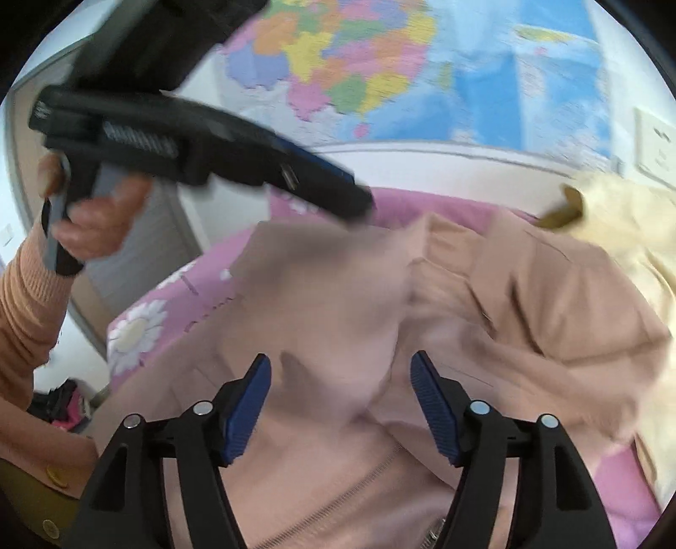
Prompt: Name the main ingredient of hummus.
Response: Chickpeas

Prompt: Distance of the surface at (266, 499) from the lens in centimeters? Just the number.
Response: 15

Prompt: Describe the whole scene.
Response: A dusty pink garment with a zip lies crumpled on floral bedding, with black gripper jaws in front of it. On the left, a hand in a knitted sleeve holds another black gripper-like tool over the fabric. A colourful map hangs on the white wall behind, and some cream fabric lies on the right.

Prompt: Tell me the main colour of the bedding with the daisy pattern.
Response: The daisy-patterned bedding is mainly pinkish purple.

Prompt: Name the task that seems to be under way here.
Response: Handling or folding a garment

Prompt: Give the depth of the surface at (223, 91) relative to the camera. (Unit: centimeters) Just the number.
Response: 56

